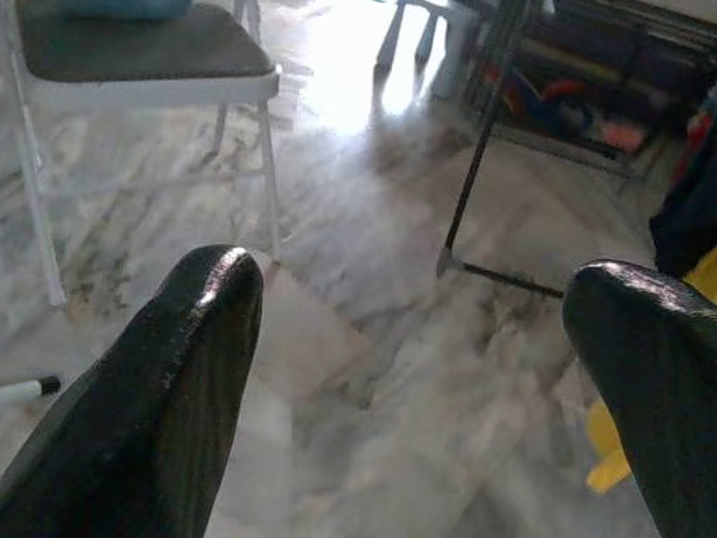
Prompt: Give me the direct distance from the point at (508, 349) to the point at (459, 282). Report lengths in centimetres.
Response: ~18.7 cm

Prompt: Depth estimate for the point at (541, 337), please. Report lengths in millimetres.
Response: 1150 mm or so.

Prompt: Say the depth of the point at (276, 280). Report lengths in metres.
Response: It's roughly 1.125 m from the lens.

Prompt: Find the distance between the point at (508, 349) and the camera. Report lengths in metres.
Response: Maybe 1.111 m.

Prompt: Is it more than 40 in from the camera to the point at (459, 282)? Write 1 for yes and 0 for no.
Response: 1

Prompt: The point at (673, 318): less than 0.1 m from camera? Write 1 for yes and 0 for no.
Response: 1

